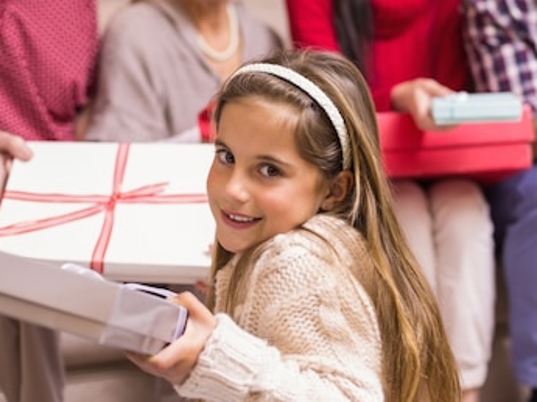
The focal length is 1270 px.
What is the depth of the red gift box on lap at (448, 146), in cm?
250.4
